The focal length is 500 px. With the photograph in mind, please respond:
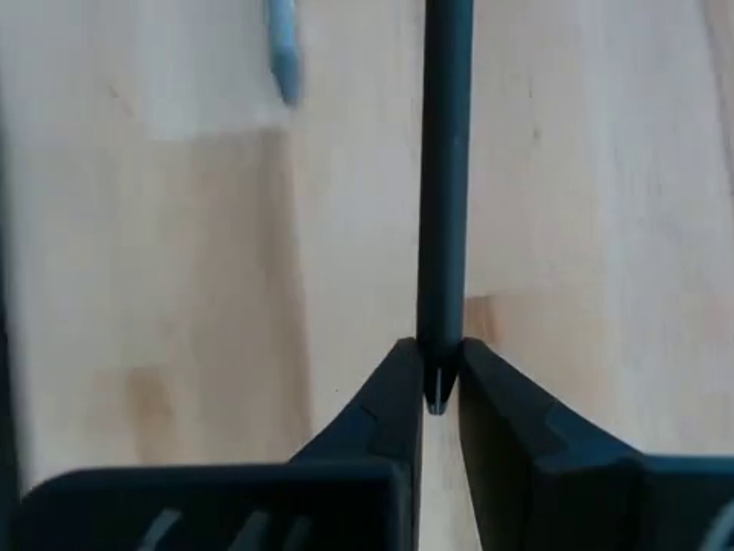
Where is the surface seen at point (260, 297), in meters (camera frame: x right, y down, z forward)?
(-0.031, 0.007, 0.148)

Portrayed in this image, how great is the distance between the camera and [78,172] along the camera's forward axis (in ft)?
0.514

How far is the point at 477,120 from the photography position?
5.47 inches

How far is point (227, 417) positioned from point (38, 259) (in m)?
0.077

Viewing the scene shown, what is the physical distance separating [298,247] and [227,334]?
0.111ft

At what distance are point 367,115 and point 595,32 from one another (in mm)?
68

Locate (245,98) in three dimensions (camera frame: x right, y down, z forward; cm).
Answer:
(-3.6, -5.2, 14.9)

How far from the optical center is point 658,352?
0.132m

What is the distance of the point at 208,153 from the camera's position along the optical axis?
0.150 metres

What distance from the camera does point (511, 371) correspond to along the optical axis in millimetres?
87

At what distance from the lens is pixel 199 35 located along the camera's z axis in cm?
15.1

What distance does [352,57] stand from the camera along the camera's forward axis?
14.4 cm

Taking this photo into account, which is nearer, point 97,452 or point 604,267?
point 604,267

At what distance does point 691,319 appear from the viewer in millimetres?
131

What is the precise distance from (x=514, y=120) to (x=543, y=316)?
0.183ft

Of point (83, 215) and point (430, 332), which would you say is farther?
point (83, 215)

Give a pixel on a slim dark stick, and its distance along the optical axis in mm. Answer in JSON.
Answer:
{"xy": [444, 170], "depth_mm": 93}
